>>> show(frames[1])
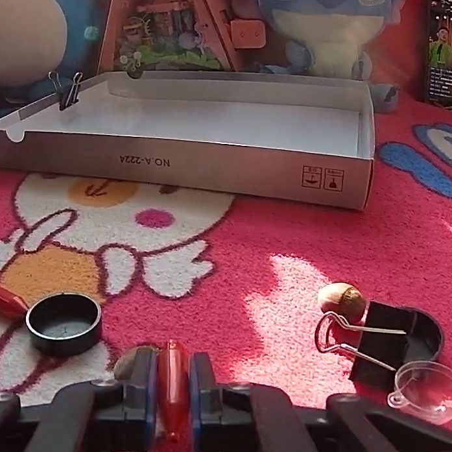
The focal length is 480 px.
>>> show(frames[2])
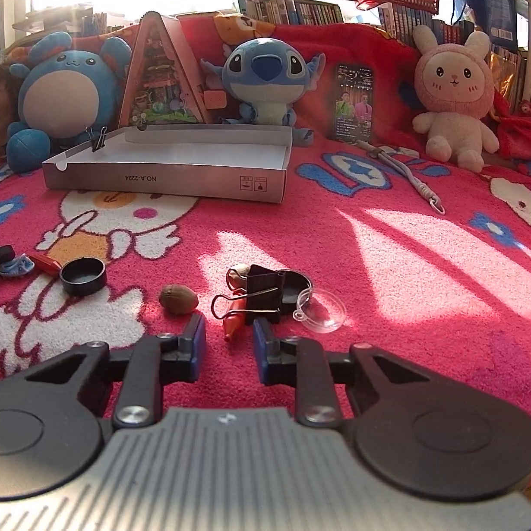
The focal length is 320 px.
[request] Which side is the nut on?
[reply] left
